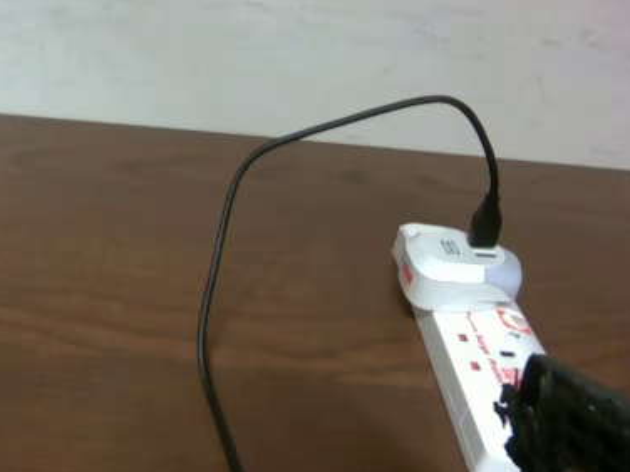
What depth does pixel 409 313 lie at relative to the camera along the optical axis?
38.0cm

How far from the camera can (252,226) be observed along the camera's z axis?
44.3cm

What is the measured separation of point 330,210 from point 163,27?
10.29 inches

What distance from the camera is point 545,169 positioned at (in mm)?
619

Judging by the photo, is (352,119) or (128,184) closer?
(128,184)

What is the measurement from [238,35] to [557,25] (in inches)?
12.55

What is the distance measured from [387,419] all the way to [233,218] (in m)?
0.213

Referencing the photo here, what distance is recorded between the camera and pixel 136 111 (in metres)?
0.581

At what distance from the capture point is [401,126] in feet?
2.052

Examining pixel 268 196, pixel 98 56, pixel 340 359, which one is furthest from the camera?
pixel 98 56

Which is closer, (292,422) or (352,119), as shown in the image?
(292,422)

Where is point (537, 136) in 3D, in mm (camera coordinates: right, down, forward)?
(242, -111, 640)

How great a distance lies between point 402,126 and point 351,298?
302mm

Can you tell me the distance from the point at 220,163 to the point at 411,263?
249 millimetres

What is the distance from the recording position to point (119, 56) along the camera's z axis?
0.546 meters

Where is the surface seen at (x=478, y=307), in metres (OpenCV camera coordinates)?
(0.098, 0.043, 0.353)

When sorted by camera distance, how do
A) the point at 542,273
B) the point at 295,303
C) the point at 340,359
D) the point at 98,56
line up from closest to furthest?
1. the point at 340,359
2. the point at 295,303
3. the point at 542,273
4. the point at 98,56

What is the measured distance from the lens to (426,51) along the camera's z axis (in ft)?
1.891

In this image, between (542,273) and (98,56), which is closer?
(542,273)

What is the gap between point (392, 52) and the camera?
57.4cm

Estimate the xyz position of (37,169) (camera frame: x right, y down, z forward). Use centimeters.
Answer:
(-25.8, -6.1, 47.3)

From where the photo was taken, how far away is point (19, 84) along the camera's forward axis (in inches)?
21.69

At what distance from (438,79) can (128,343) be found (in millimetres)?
434
